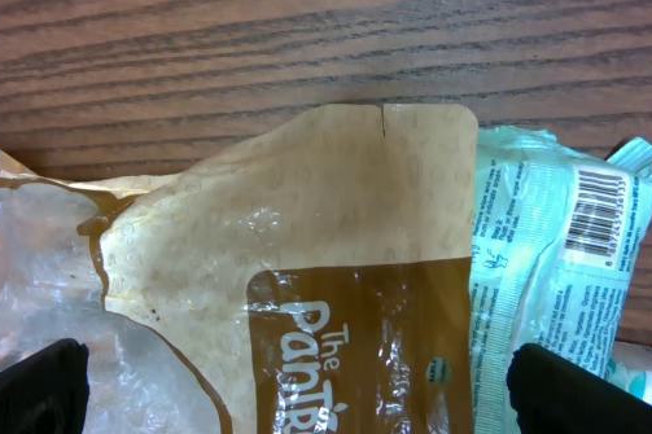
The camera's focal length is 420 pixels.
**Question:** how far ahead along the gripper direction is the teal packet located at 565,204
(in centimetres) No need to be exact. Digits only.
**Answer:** 4

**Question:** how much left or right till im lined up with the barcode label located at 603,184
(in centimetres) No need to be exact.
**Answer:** 8 right

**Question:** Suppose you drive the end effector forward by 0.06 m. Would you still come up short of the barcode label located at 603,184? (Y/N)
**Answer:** N

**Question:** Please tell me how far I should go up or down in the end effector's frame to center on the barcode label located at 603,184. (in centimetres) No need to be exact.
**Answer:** 3 up

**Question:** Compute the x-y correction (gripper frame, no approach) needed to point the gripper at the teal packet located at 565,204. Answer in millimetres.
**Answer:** 74 right; 22 up

